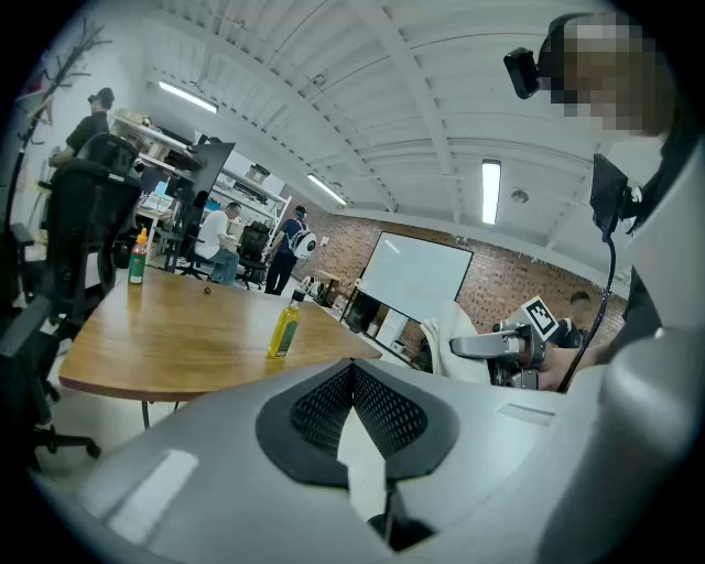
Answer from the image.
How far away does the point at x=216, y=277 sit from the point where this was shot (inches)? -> 79.7 in.
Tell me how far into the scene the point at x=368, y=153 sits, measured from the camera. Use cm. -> 231.6 cm.
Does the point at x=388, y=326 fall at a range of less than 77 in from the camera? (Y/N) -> N.
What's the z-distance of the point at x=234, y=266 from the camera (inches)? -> 80.4 in.
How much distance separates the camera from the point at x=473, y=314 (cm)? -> 235.9 cm.
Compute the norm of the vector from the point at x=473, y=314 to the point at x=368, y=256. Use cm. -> 245.0 cm.
